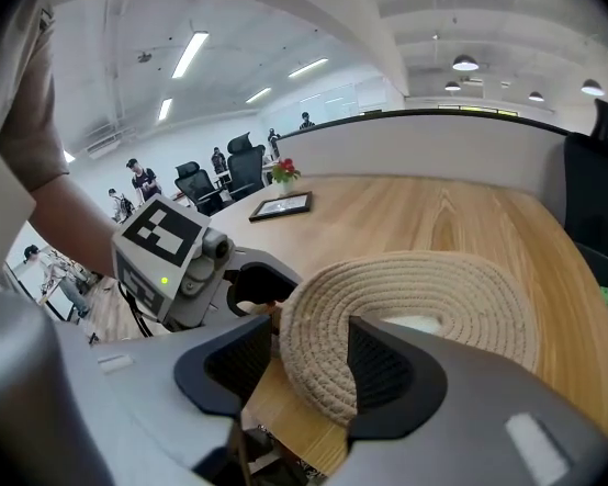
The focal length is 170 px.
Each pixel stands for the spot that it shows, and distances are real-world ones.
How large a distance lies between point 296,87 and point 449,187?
6399 millimetres

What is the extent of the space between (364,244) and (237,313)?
0.258 meters

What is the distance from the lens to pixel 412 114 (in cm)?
45.2

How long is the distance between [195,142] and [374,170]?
6.430 metres

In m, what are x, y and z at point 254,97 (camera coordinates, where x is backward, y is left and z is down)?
(-4.404, 1.722, -4.948)

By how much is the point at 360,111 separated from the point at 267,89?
9.882 feet

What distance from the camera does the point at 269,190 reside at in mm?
827

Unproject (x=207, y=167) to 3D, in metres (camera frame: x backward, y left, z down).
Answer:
(-5.111, 3.416, -2.668)

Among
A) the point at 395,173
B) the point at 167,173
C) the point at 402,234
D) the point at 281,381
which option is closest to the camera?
the point at 281,381

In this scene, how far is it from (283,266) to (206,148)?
6.695 m

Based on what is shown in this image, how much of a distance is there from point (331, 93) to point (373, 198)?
5.653 m

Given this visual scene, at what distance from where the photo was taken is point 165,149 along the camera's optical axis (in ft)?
13.015

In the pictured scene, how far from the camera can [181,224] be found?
5.20 inches

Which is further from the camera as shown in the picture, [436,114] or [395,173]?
[395,173]

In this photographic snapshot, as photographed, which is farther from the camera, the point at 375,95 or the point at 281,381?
the point at 375,95

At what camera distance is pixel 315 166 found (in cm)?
84.8

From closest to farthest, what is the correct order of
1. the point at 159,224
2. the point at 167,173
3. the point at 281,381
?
the point at 159,224 → the point at 281,381 → the point at 167,173

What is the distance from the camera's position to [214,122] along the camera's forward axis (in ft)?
15.666

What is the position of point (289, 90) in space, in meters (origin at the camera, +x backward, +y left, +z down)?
(-4.484, 0.536, -5.264)

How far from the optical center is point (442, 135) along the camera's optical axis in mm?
424

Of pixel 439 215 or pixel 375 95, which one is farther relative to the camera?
pixel 375 95

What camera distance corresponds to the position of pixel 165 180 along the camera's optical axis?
4.226 m

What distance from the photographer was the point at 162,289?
0.095m
